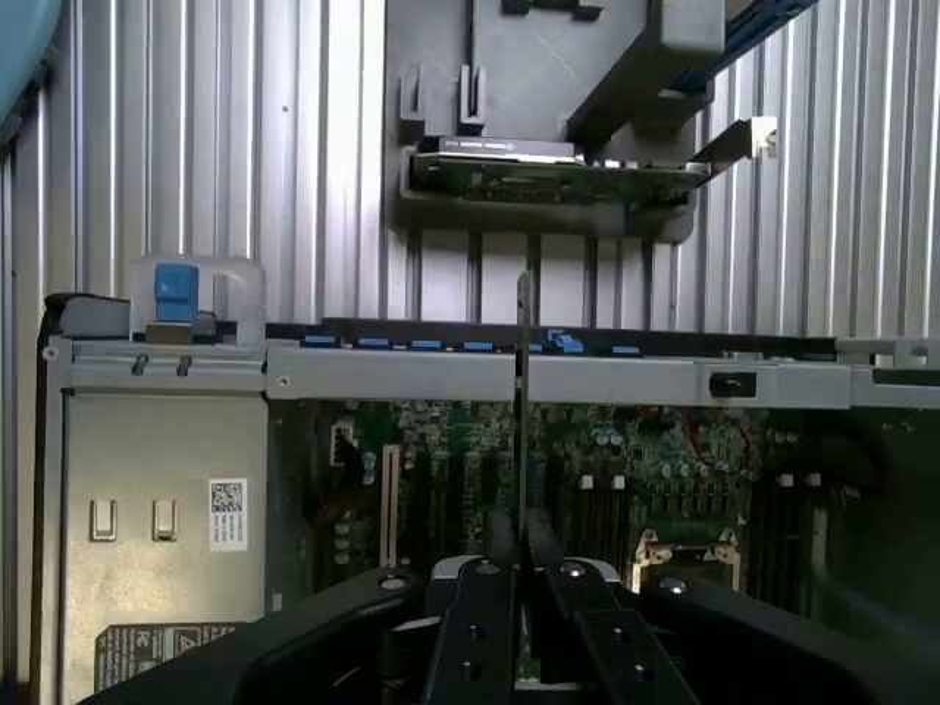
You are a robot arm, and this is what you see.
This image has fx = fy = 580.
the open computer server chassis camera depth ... 20.0 cm.
